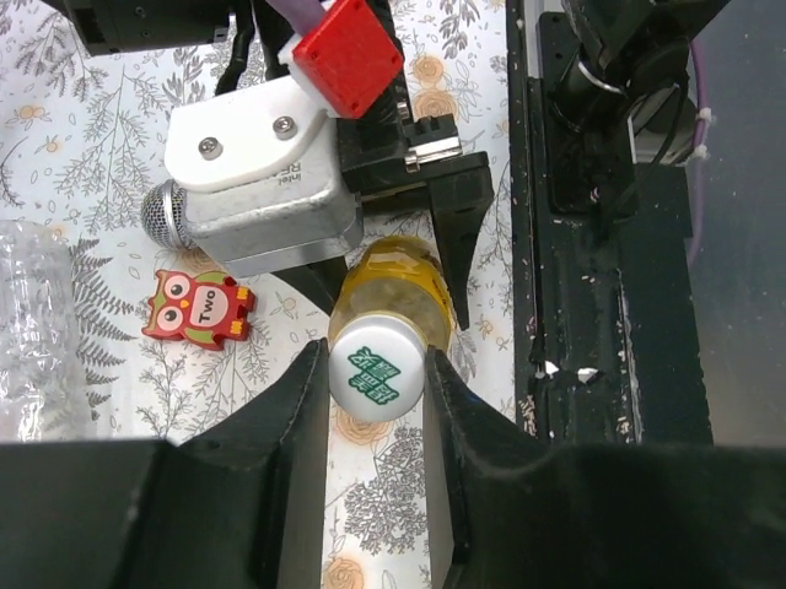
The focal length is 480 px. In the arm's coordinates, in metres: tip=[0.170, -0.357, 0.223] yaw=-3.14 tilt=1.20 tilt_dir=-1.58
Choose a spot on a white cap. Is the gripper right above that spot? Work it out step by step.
White cap: pixel (377, 355)
Spot straight below the gripper: (378, 357)
Error right in the image ≈ -0.001 m
Error up in the image ≈ -0.002 m
Image right, in the arm's axes = (cos(yaw), sin(yaw)) = (cos(-3.14), sin(-3.14)) = (-1.000, -0.002)
Image up, in the arm's axes = (-sin(yaw), cos(yaw)) = (0.002, -1.000)
Move = error right × image right + error up × image up = -0.001 × (-1.000, -0.002) + (-0.002) × (0.002, -1.000) = (0.001, 0.002) m
New position = tip + move = (0.170, -0.357) + (0.001, 0.002) = (0.171, -0.355) m
Length of the move = √(0.001² + 0.002²) = 0.002 m
Lined up (within 0.02 m)? 0.002 < 0.02, so yes
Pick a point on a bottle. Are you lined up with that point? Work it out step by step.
Bottle: pixel (394, 293)
Spot straight below the gripper: (378, 357)
Error right in the image ≈ 0.006 m
Error up in the image ≈ 0.029 m
Image right, in the arm's axes = (cos(yaw), sin(yaw)) = (cos(-3.14), sin(-3.14)) = (-1.000, -0.002)
Image up, in the arm's axes = (-sin(yaw), cos(yaw)) = (0.002, -1.000)
Move = error right × image right + error up × image up = 0.006 × (-1.000, -0.002) + 0.029 × (0.002, -1.000) = (-0.006, -0.029) m
New position = tip + move = (0.170, -0.357) + (-0.006, -0.029) = (0.164, -0.386) m
Length of the move = √((-0.006)² + (-0.029)²) = 0.030 m
Lined up (within 0.02 m)? 0.030 ≥ 0.02, so no
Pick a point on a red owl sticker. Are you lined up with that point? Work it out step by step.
Red owl sticker: pixel (203, 309)
Spot straight below the gripper: (378, 357)
Error right in the image ≈ -0.119 m
Error up in the image ≈ 0.067 m
Image right, in the arm's axes = (cos(yaw), sin(yaw)) = (cos(-3.14), sin(-3.14)) = (-1.000, -0.002)
Image up, in the arm's axes = (-sin(yaw), cos(yaw)) = (0.002, -1.000)
Move = error right × image right + error up × image up = -0.119 × (-1.000, -0.002) + 0.067 × (0.002, -1.000) = (0.119, -0.067) m
New position = tip + move = (0.170, -0.357) + (0.119, -0.067) = (0.289, -0.424) m
Length of the move = √(0.119² + (-0.067)²) = 0.137 m
Lined up (within 0.02 m)? 0.137 ≥ 0.02, so no
